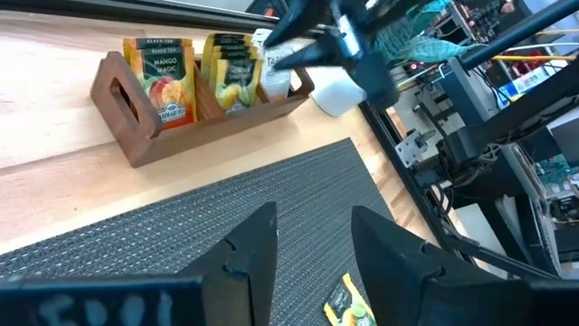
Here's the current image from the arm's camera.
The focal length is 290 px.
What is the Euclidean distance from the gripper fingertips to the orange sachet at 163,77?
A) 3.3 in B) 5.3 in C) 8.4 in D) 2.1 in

C

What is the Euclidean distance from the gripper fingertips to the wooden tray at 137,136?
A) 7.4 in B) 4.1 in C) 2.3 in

A

